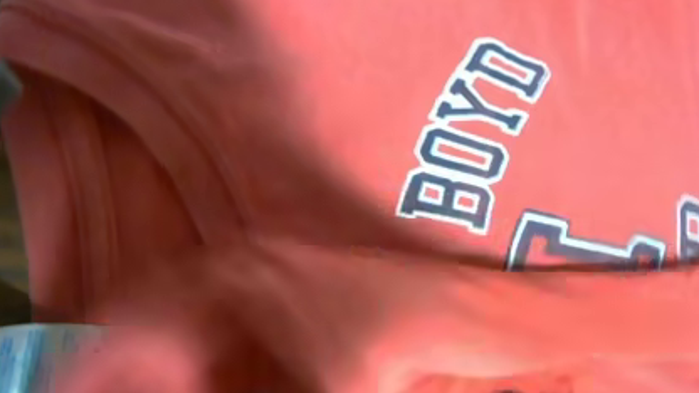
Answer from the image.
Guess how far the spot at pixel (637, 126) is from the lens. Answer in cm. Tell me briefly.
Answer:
Estimated at 28.6 cm.
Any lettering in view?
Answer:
Yes.
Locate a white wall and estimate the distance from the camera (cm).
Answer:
I don't see the white wall anywhere in the frame.
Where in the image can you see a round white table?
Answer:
The camera can't see the round white table from here.
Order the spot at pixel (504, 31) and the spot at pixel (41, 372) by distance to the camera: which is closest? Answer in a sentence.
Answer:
The spot at pixel (41, 372) is nearer the lens.
